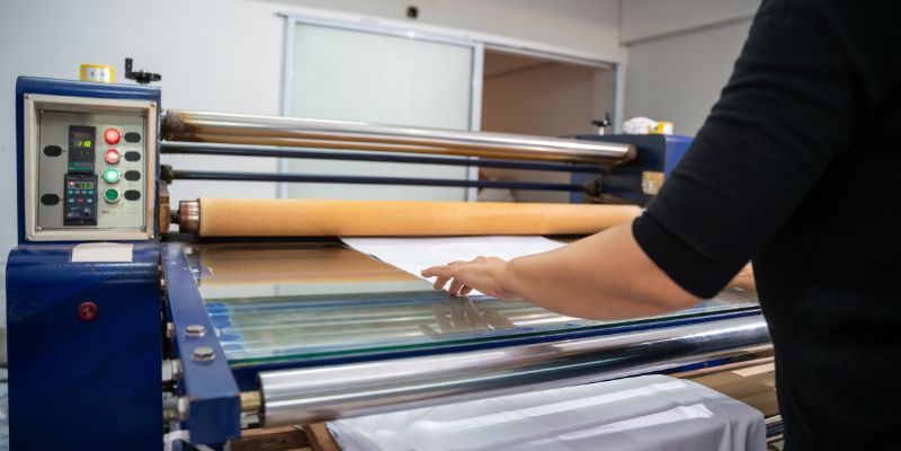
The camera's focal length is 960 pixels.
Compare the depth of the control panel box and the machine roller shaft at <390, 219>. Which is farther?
Given the control panel box and the machine roller shaft at <390, 219>, the farther one from the lens is the machine roller shaft.
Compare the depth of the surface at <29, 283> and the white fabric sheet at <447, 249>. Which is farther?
Given the surface at <29, 283> and the white fabric sheet at <447, 249>, the farther one from the lens is the white fabric sheet at <447, 249>.
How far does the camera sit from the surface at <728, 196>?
Along the camera's viewing axis, the surface at <728, 196> is 1.29 metres out.
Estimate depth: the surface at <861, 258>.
The surface at <861, 258> is at a depth of 1.34 metres.
